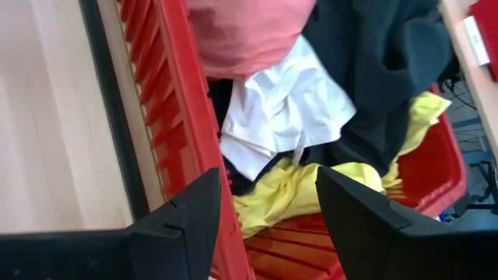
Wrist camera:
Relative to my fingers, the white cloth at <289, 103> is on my right.
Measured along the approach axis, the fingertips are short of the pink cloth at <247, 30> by 10 inches.
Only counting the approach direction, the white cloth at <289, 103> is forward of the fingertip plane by 10 inches.
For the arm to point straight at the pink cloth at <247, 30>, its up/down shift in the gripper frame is 3 inches up.
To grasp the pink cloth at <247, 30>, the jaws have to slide left.
